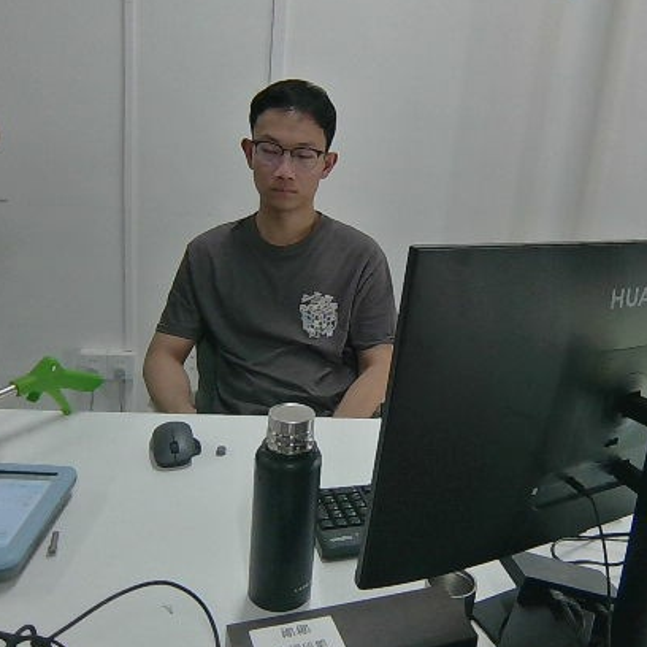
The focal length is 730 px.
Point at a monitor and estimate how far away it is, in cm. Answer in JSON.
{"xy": [541, 352], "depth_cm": 63.5}
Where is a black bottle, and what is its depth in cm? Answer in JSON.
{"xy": [287, 463], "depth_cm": 75.2}
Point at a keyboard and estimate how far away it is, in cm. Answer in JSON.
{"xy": [343, 506], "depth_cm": 98.1}
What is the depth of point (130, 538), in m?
0.898
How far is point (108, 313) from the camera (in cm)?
237.1
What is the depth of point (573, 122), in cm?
206.6
